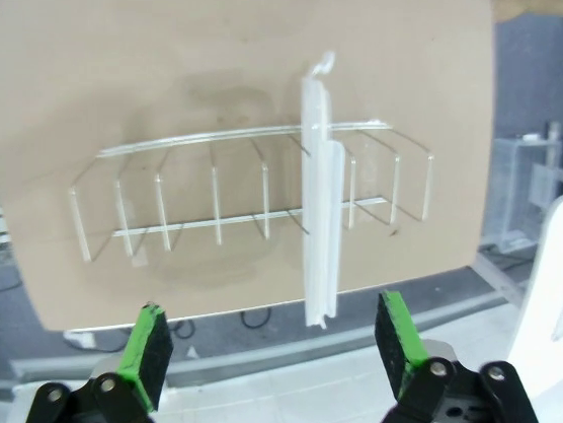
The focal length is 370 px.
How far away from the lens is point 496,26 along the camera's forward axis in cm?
126.0

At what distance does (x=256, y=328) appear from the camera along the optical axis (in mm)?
1544

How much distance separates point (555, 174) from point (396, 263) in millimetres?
1574

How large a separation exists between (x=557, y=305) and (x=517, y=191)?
3.730 feet

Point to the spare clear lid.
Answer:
[319, 194]

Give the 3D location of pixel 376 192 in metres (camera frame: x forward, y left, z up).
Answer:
(0.414, -0.108, 0.023)

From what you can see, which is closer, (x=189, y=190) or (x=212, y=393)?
(x=189, y=190)

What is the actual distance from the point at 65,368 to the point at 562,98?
110.31 inches

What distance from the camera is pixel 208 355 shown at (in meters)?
1.55

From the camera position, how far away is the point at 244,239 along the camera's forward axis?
40.2cm

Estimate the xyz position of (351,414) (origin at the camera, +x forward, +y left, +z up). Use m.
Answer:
(1.312, -0.284, -0.810)

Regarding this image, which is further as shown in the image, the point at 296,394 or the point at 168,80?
the point at 296,394

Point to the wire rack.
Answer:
(212,201)

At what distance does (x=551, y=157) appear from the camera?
1471 mm

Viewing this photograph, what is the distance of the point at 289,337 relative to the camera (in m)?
1.60

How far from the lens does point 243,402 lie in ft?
4.60

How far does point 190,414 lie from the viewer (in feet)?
4.40

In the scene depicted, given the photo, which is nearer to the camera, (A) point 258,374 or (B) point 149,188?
(B) point 149,188

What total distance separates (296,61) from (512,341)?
0.66 m
